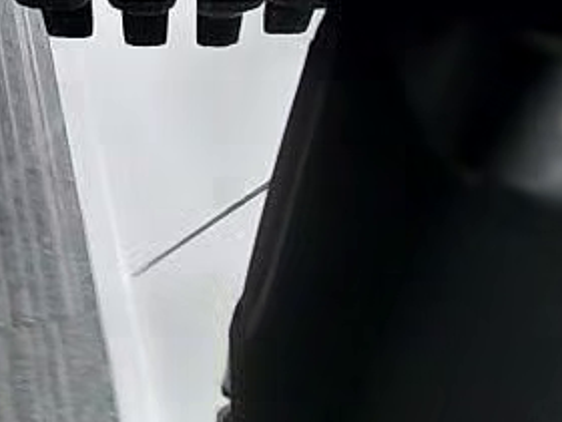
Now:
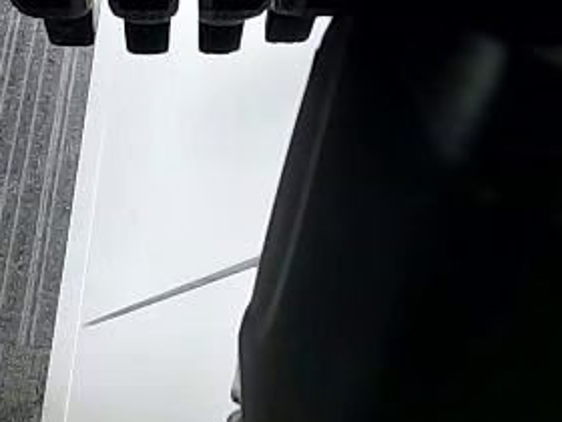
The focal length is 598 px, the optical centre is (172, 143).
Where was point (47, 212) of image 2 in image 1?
[53, 188]
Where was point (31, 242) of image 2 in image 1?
[48, 220]
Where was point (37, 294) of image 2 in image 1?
[70, 266]
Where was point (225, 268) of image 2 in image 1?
hidden
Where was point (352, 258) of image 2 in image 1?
on the gripper
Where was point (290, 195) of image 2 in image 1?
on the gripper
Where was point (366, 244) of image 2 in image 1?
on the gripper
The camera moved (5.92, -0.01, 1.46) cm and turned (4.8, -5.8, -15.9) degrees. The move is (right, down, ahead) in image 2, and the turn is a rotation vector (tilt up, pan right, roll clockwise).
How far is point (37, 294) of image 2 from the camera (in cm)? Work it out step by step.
Same point in image 1: (70, 266)
Lens distortion: small
Without the rotation = (70, 266) rotated by (-4.8, 5.8, 15.9) degrees = (93, 292)
Shift in x = 93 - 37 = 56 px
Pixels from centre = 93 - 172 = -79 px
Depth = (focal length * move right - pixels from centre * move ahead) / shift = (598 * 5.92 - (-79) * 1.46) / 56 = (3540.16 - (-115.34)) / 56 = 3655.5 / 56 = 65.3 cm
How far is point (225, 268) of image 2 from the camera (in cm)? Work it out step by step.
Same point in image 1: hidden, so can't triangulate
Depth: about 31.1 cm
